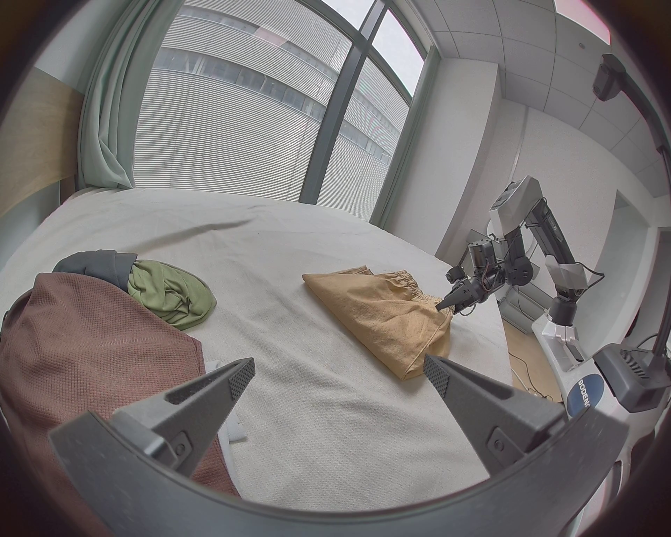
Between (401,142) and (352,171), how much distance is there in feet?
2.443

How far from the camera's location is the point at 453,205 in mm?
1705

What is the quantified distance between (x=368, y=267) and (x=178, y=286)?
0.476m

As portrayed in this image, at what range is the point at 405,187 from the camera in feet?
6.478

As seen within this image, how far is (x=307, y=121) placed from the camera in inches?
45.27

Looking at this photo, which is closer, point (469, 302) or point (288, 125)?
point (469, 302)

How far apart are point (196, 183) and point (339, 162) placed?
3.849ft

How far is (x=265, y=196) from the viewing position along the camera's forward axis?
49.06 inches

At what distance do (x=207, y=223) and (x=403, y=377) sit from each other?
1.958 feet

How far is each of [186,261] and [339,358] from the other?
1.063 ft

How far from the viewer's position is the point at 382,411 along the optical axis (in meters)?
0.173

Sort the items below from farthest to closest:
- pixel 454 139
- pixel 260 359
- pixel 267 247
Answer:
pixel 454 139, pixel 267 247, pixel 260 359

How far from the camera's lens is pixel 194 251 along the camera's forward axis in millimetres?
320

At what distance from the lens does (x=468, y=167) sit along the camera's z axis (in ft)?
4.959

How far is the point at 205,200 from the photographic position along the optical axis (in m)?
0.672

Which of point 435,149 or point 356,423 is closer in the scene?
point 356,423

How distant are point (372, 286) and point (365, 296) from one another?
0.039 meters

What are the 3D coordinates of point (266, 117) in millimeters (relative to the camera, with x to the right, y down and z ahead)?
(-458, -1004, 933)

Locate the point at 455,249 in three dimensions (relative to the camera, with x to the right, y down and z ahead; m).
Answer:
(1.684, -0.275, 2.246)

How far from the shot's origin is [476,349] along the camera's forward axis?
1.083 ft

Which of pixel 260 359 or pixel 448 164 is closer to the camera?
pixel 260 359

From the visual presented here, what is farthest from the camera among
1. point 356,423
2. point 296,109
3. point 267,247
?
point 296,109

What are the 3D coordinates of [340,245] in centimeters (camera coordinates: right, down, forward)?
(1.7, -8.5, 65.4)
